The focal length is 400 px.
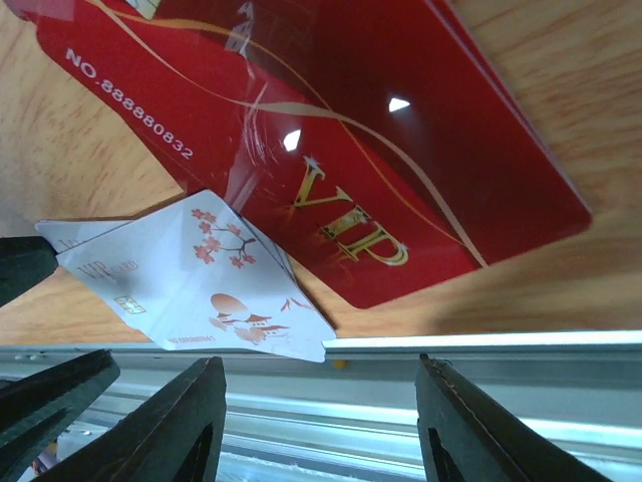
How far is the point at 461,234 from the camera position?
0.071 meters

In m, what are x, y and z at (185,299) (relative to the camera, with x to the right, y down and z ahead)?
(-0.042, 0.019, 0.123)

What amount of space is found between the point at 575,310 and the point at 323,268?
0.051 metres

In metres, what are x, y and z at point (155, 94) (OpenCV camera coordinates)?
(-0.029, -0.026, 0.071)

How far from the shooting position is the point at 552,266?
70 millimetres

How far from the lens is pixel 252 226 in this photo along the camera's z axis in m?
0.088

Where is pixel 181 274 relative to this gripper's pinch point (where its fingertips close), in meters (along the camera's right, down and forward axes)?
(-0.040, -0.023, 0.018)

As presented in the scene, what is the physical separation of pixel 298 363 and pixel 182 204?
96 mm

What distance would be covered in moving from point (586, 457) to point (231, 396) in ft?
0.429

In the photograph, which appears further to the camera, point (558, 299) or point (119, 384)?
point (119, 384)

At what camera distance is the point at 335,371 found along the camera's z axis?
0.496 ft

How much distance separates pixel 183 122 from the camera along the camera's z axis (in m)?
0.073

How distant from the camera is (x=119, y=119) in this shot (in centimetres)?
8.0

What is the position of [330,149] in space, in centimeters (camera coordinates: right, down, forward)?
(0.2, -1.5, 6.7)

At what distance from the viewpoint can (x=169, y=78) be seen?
67 mm

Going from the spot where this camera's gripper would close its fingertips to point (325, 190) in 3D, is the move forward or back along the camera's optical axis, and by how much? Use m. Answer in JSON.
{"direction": "back", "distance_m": 0.021}

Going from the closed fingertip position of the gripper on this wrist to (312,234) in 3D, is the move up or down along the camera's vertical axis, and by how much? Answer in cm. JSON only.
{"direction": "up", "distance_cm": 3.5}

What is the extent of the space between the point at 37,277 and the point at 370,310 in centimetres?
11.4

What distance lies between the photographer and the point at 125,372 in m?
0.226

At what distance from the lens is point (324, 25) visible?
0.177 ft

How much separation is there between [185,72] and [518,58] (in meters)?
0.051

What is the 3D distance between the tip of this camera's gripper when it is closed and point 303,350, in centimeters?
2.7

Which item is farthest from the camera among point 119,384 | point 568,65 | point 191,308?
point 119,384

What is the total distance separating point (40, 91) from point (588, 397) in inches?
5.93

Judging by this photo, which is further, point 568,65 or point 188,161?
point 188,161

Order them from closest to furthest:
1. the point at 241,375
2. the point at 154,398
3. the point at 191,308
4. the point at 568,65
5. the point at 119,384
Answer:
the point at 568,65 < the point at 154,398 < the point at 191,308 < the point at 241,375 < the point at 119,384
